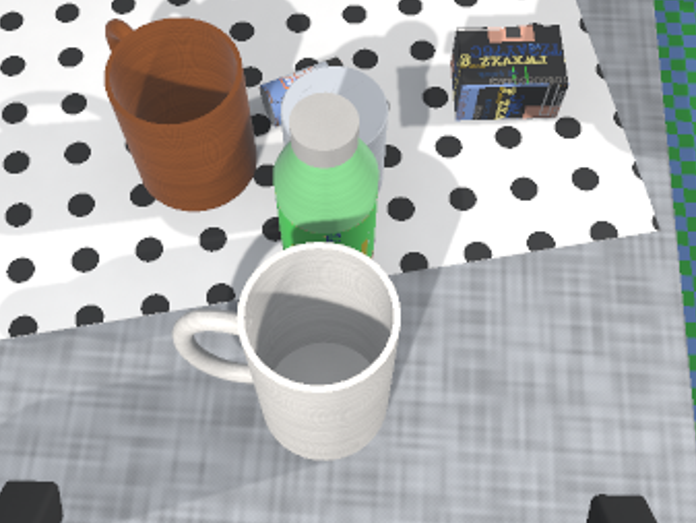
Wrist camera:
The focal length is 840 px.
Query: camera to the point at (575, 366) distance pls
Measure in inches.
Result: 17.8 in.
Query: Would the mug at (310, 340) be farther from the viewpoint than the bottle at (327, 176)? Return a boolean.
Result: True
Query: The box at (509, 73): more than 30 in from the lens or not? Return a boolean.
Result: False
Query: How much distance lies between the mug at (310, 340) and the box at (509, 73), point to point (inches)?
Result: 7.7 in.
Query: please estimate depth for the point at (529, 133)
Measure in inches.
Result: 20.5 in.
